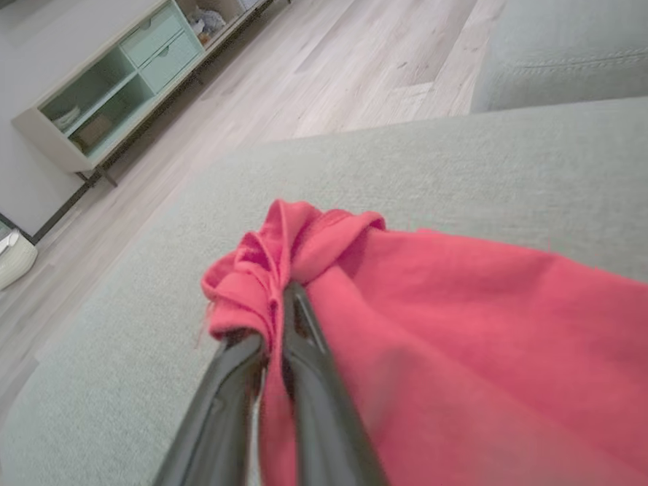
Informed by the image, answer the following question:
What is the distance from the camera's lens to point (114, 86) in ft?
6.04

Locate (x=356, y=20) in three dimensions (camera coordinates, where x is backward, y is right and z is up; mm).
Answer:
(-1831, 148, 1074)

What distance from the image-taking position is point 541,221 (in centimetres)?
21.9

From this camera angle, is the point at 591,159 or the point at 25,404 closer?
the point at 591,159

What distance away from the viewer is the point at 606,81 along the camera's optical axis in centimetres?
37.9

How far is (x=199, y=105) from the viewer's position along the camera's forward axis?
206.2cm

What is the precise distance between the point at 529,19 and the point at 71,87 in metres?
2.08

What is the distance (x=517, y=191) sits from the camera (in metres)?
0.24

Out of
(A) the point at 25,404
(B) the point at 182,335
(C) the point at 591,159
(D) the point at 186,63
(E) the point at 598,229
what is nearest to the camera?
(E) the point at 598,229

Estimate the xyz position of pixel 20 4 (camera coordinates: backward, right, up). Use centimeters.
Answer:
(-159.7, -149.0, 120.0)

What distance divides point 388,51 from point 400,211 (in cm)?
136.6

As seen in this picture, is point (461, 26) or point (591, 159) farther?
point (461, 26)

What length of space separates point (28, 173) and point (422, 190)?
86.98 inches

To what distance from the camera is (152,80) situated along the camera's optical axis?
6.260ft

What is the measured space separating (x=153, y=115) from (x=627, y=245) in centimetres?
257.8

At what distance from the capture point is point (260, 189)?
387mm

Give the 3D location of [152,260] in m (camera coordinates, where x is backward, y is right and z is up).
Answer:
(-0.391, -0.197, -0.020)

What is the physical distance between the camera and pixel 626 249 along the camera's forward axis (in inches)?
7.47

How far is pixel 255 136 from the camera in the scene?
143.6 cm

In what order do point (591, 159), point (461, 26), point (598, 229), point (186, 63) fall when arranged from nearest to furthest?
point (598, 229)
point (591, 159)
point (461, 26)
point (186, 63)

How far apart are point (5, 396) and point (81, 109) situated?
1458 millimetres

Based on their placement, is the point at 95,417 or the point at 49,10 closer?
the point at 95,417

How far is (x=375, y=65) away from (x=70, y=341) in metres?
1.36
